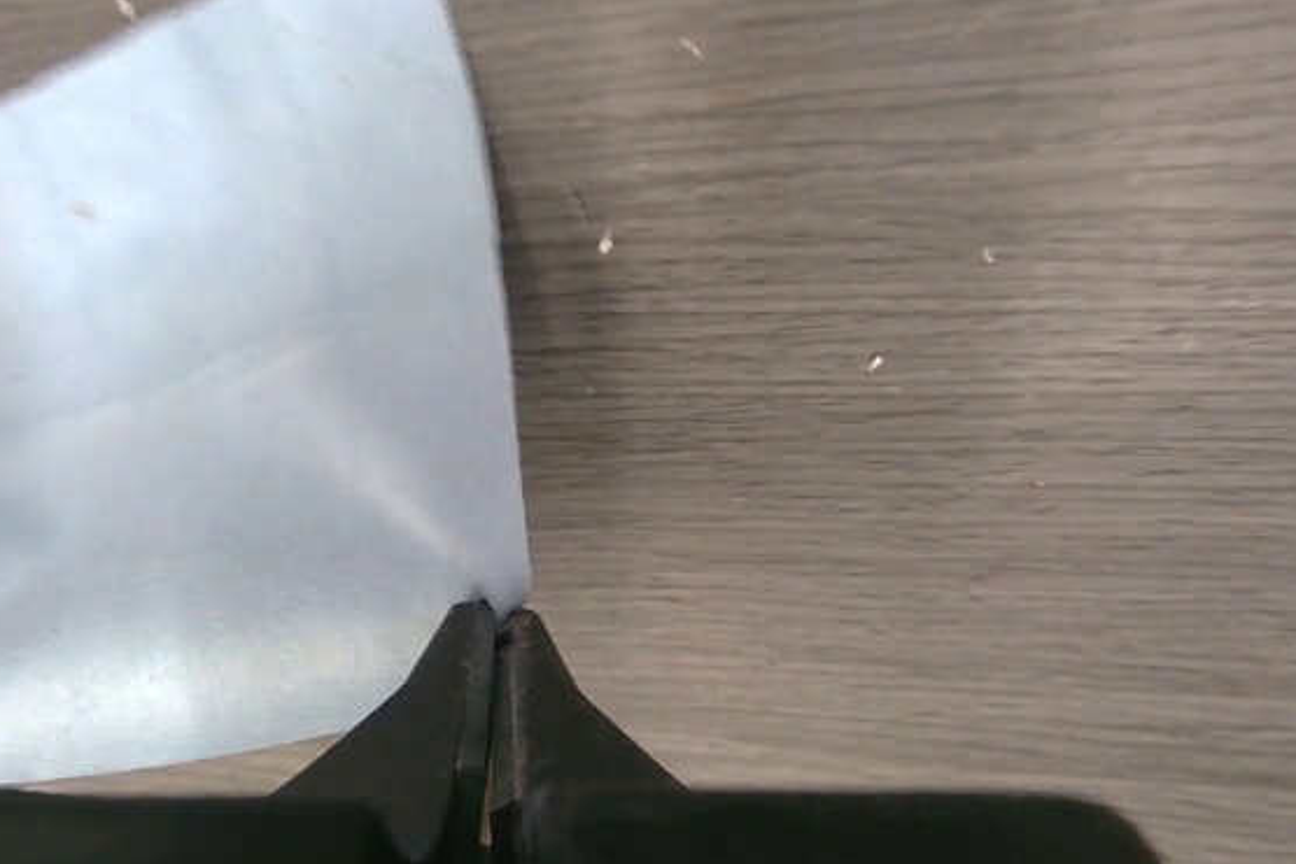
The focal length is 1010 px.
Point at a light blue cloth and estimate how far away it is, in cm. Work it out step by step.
Location: (175, 255)
Opposite edges: (113, 42), (179, 761)
Size in the image = √((179 - 113)² + (761 - 42)²) = 722 px
Actual size ≈ 13.1 cm
Distance = focal length × actual size / size in the image = 1010 × 13.1 / 722 = 18.3 cm
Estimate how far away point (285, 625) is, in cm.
17.8
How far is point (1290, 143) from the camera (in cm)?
14.4
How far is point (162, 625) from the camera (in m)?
0.184
